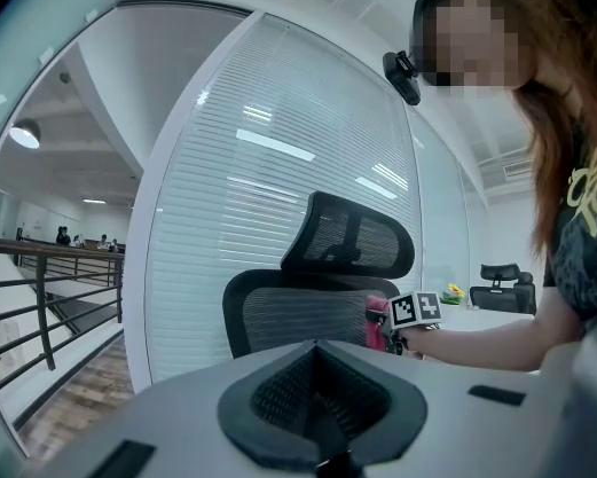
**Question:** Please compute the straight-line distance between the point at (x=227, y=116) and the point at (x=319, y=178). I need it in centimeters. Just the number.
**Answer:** 34.2

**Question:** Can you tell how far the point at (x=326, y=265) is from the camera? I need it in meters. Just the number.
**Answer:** 0.341

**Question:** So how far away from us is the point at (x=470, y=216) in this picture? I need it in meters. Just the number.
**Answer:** 1.419

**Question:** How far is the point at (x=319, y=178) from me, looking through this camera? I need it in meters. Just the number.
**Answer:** 0.554

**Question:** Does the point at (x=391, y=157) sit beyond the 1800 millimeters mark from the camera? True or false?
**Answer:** false

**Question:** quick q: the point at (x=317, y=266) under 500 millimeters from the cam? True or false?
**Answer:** true

